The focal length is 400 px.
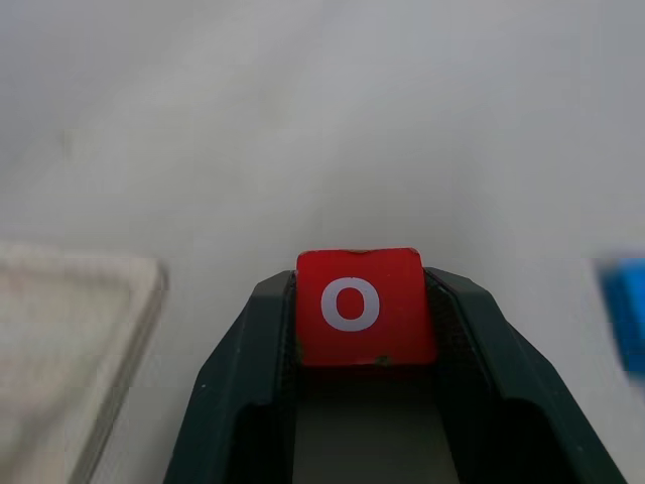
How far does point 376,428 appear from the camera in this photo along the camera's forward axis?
0.271ft

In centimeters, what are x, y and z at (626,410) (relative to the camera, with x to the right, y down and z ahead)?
(6.3, 3.5, 8.1)

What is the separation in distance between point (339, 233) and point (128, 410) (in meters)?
0.066

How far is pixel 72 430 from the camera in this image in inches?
3.06

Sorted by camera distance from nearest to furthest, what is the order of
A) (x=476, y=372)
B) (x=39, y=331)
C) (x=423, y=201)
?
(x=476, y=372)
(x=39, y=331)
(x=423, y=201)

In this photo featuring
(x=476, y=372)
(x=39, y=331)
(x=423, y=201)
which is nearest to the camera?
(x=476, y=372)

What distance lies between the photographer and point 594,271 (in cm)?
10.1

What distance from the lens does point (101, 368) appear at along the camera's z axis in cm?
8.5

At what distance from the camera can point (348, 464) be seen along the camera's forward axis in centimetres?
7.7

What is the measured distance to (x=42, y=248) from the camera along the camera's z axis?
4.21 inches

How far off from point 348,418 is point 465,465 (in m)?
0.025

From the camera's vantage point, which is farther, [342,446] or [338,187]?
[338,187]

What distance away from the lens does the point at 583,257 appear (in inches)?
4.08

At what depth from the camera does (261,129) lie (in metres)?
0.142

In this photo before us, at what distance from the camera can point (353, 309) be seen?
8.7cm

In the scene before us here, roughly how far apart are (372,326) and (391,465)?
0.027 meters

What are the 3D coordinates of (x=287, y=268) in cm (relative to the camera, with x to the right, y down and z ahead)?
(-0.8, 0.7, 10.4)

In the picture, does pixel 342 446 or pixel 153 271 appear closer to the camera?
pixel 342 446

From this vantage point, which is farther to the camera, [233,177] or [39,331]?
[233,177]

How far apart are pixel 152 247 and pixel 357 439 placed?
2.81 inches

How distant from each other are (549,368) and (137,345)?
0.083 metres

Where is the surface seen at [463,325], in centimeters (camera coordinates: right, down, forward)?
(2.5, 1.5, 6.9)

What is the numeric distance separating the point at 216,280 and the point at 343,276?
34 mm
